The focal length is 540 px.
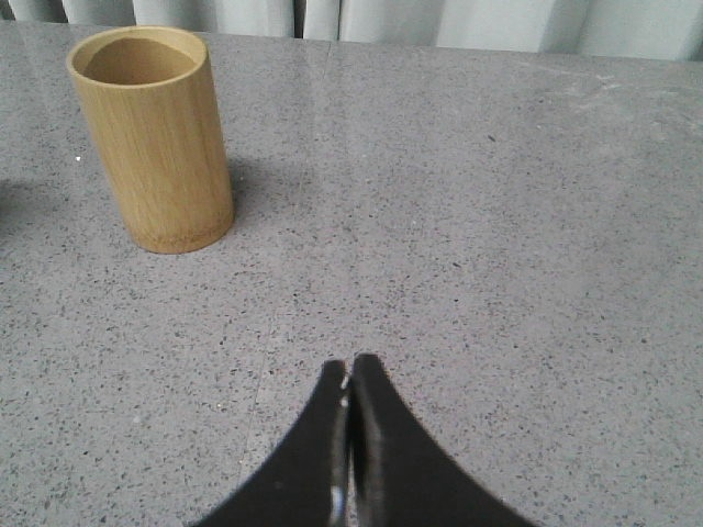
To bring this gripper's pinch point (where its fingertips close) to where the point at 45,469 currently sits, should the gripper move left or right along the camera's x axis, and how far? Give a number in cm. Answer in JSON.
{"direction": "left", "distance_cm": 15.5}

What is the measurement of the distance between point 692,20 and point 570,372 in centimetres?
50.0

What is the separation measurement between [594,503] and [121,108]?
0.321 m

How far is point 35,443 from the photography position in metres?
0.282

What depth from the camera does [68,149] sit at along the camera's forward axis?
467 millimetres

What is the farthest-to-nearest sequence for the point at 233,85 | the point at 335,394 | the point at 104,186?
the point at 233,85 → the point at 104,186 → the point at 335,394

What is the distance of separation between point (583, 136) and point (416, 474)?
507mm

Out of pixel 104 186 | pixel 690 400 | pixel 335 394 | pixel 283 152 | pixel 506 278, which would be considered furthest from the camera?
pixel 283 152

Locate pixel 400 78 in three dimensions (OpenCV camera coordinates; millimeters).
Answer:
(56, -184, 580)

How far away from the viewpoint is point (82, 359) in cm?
31.9

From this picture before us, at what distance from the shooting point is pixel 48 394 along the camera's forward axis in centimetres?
30.3

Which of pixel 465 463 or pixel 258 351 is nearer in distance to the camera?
pixel 465 463

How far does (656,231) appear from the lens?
0.418 metres

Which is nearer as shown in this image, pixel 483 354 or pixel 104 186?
pixel 483 354

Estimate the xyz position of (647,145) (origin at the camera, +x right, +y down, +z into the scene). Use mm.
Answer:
(277, -97, 504)

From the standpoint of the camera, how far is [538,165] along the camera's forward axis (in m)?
0.475

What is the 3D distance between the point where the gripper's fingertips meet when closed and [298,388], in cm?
20.2

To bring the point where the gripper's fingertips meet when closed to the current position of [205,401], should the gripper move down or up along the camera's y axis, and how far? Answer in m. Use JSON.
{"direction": "down", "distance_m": 0.052}

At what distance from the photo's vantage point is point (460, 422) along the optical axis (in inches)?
11.78

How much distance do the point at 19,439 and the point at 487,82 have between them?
51.7 centimetres

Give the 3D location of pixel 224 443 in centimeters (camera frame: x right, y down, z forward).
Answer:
(-6.5, 10.1, 28.6)

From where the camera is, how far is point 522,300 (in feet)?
1.193

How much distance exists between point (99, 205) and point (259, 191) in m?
0.121

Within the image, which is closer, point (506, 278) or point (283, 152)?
point (506, 278)

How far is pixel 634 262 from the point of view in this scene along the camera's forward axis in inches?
15.47

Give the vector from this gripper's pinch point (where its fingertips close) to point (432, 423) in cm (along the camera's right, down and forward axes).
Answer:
(4.3, 6.3, 18.1)

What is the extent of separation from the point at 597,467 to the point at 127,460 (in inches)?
9.52
